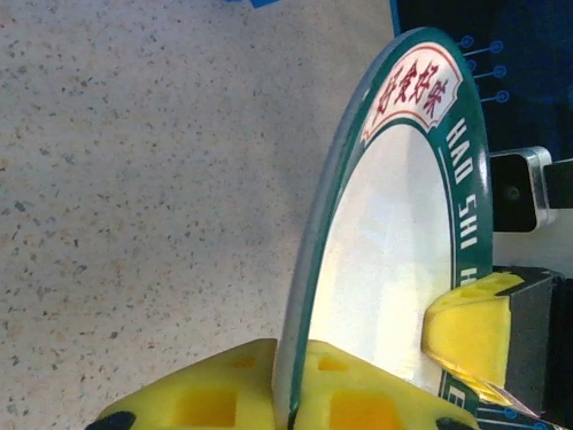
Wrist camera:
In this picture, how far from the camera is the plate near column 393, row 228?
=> 15.0 cm
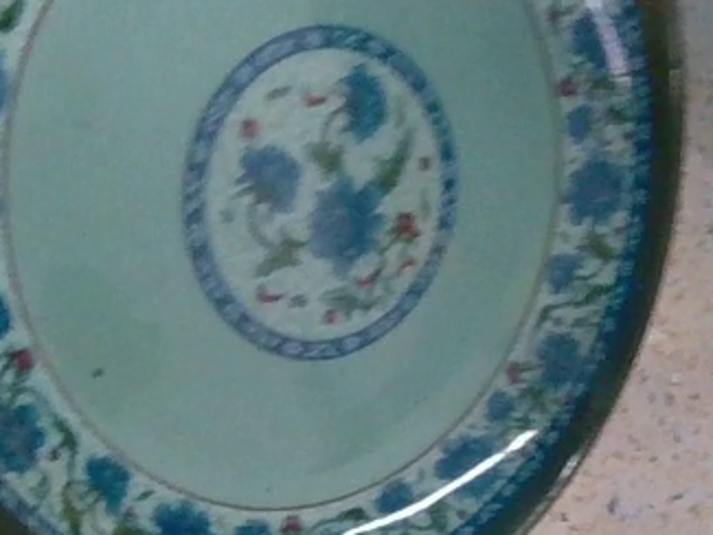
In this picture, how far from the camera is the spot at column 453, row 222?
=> 16.0 cm
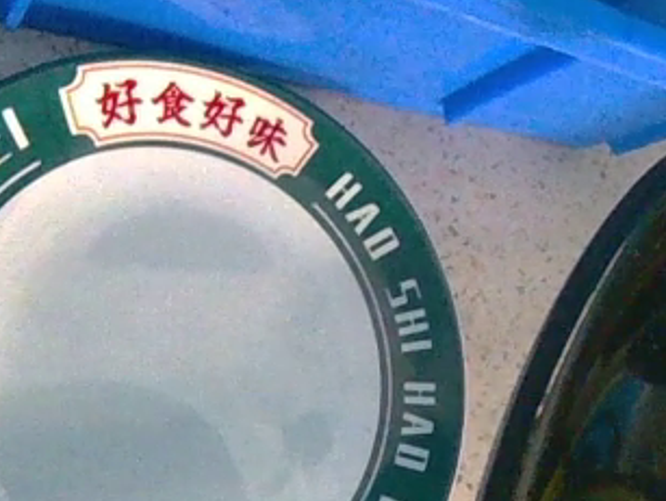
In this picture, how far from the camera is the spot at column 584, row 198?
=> 37.1 cm
